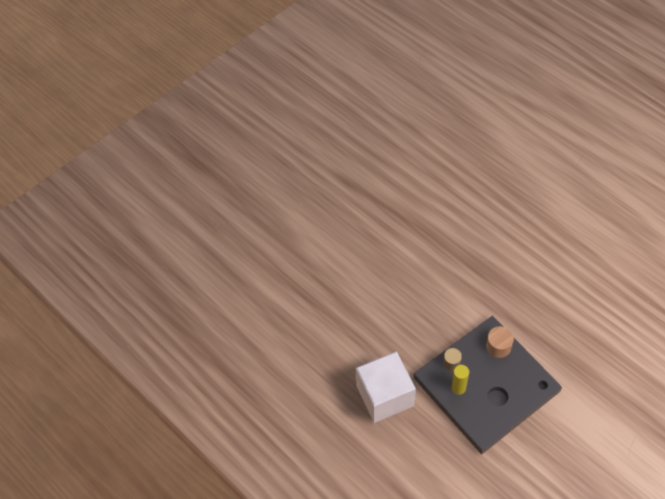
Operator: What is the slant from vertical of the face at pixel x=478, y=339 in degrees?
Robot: around 90 deg
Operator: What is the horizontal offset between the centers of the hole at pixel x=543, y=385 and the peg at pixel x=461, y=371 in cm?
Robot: around 7.0 cm
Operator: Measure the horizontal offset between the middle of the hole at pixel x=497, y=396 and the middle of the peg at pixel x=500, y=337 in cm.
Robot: around 4.6 cm
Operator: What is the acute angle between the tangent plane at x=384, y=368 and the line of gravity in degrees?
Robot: around 90 deg
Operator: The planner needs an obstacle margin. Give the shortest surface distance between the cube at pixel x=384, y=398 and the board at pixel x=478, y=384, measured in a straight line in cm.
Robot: around 1.0 cm
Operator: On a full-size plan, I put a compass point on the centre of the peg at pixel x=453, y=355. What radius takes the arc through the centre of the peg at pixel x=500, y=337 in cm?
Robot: around 4.4 cm
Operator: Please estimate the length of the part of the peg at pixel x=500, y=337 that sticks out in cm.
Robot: around 1.6 cm
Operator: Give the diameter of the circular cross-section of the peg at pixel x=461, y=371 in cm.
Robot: around 1.2 cm
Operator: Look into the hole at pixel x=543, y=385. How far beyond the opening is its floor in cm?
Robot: around 0.8 cm
